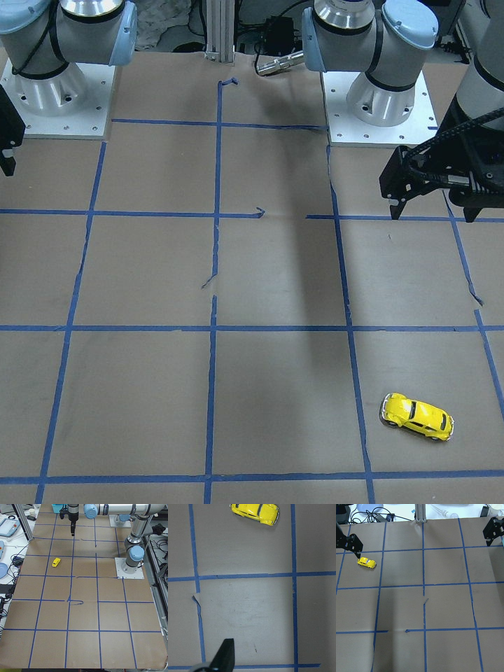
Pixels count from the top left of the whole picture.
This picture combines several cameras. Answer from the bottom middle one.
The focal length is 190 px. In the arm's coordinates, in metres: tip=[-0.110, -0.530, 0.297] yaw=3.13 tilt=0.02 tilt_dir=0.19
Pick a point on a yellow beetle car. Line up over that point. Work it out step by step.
Yellow beetle car: pixel (254, 509)
Where the gripper would land: (283, 586)
Offset right in the image ≈ -0.064 m
Offset up in the image ≈ 0.177 m
Image right, in the arm's axes = (cos(yaw), sin(yaw)) = (cos(3.13), sin(3.13)) = (-1.000, 0.012)
Image up, in the arm's axes = (-sin(yaw), cos(yaw)) = (-0.012, -1.000)
Move = offset right × image right + offset up × image up = -0.064 × (-1.000, 0.012) + 0.177 × (-0.012, -1.000) = (0.062, -0.178) m
New position = tip + move = (-0.110, -0.530) + (0.062, -0.178) = (-0.048, -0.708) m
Length of the move = √(0.062² + (-0.178)²) = 0.188 m
Already lined up (within 0.02 m)? 0.188 ≥ 0.02, so no
